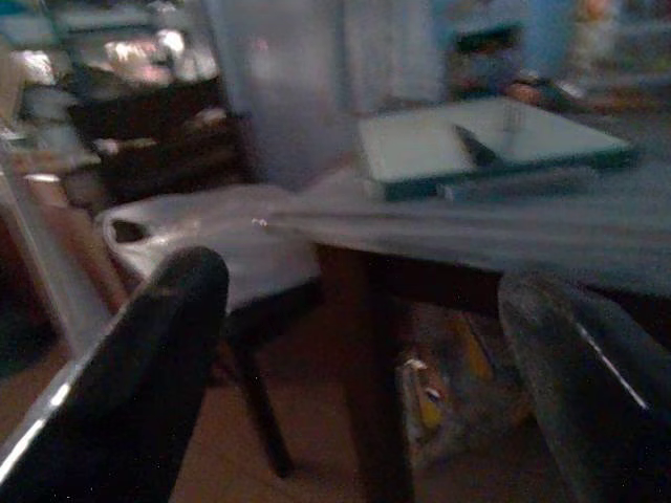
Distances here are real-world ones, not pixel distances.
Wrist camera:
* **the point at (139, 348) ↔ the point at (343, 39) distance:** 103.4 cm
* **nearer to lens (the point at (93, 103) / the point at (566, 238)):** The point at (566, 238)
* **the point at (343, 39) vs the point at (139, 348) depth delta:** 90.8 cm
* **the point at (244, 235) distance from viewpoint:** 82.6 cm
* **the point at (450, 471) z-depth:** 90.3 cm
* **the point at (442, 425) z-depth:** 89.4 cm
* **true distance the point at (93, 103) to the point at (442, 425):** 99.3 cm
